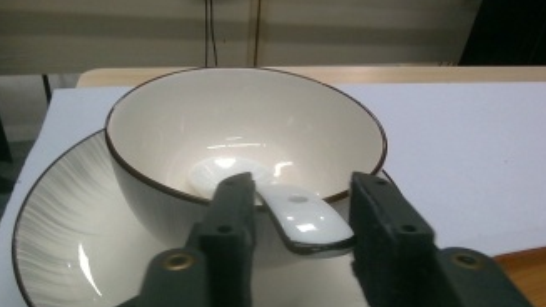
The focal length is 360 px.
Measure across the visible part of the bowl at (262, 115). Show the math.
Physical span ~ 11.1 cm
Edge pixels: (114, 170), (379, 124)
Apparent span = sqrt((379 - 114)**2 + (170 - 124)**2) = 269 px
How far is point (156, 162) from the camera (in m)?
0.173
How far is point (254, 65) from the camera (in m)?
1.421
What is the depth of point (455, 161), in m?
0.279
